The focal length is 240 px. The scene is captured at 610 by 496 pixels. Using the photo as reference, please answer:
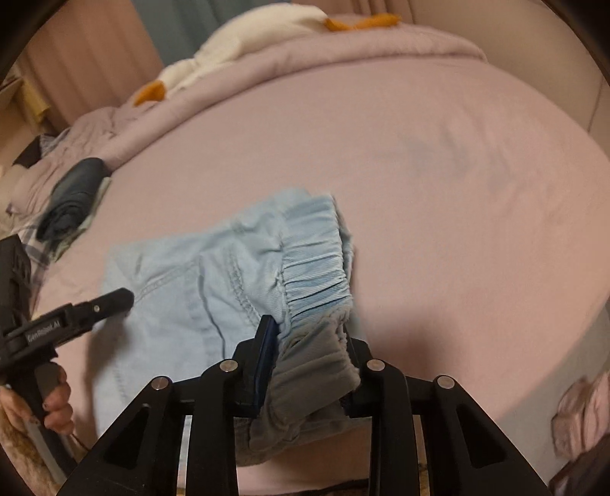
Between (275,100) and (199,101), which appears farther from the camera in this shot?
(199,101)

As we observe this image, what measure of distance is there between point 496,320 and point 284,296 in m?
0.14

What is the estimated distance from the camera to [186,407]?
0.201 ft

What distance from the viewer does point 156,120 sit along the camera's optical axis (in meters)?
0.44

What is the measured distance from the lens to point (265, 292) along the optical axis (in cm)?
13.0

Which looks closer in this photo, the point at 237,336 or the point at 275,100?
the point at 237,336

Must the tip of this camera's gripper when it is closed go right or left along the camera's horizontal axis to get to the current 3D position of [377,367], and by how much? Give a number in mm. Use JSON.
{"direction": "right", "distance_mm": 24}

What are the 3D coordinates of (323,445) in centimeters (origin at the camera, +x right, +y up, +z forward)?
(1.1, -10.8, 10.6)

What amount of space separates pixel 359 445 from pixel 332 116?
1.135ft

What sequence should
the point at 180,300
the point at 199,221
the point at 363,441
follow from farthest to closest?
the point at 199,221 > the point at 180,300 > the point at 363,441

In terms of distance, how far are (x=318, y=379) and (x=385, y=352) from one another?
6.6cm

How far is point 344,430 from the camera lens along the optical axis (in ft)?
0.34

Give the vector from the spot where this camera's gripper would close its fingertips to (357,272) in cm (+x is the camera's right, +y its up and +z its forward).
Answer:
(3.5, 2.8, 2.8)

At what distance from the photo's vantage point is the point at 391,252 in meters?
0.16

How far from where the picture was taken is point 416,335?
0.13 metres

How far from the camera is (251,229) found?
6.35 inches

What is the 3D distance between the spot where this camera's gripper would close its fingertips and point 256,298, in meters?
0.03

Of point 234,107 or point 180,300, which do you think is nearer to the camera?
point 180,300

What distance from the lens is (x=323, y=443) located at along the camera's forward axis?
10.7cm

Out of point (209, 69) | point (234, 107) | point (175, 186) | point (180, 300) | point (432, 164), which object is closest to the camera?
point (180, 300)

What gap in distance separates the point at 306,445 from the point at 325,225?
0.446 feet

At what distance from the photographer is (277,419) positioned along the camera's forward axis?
0.262ft

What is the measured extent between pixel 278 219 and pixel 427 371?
0.14m

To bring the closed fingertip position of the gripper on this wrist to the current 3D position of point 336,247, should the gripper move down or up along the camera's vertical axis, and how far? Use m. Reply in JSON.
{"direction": "up", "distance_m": 0.044}

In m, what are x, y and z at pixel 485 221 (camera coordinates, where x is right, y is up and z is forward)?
(0.146, 0.032, 0.146)

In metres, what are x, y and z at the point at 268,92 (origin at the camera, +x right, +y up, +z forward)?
(-0.077, 0.361, 0.405)

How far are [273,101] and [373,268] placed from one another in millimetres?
379
